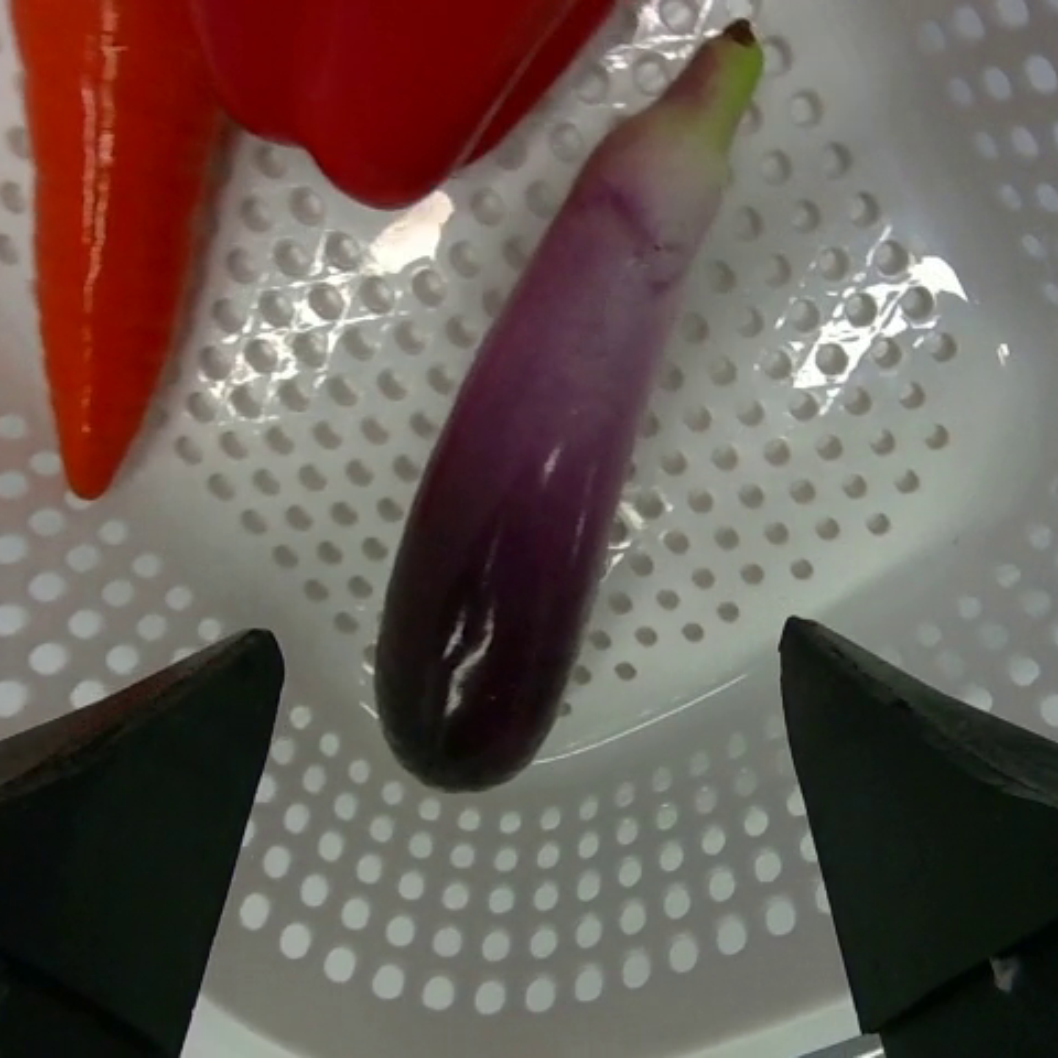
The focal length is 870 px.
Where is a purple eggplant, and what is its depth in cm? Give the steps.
Position in the image: (521, 552)
Opposite edges: (430, 786), (644, 109)
Apparent span = sqrt((644 - 430)^2 + (786 - 109)^2) = 710 px
True span: about 14.5 cm
Distance = focal length * true span / apparent span = 870 * 14.5 / 710 = 17.8 cm
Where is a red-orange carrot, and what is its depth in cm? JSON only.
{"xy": [102, 221], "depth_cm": 16.7}
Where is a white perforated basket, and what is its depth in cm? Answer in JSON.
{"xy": [995, 331], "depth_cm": 18.7}
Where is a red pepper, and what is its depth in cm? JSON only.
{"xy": [389, 78], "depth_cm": 12.7}
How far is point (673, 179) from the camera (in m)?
0.154
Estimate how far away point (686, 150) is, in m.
0.155
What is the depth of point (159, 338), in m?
0.186
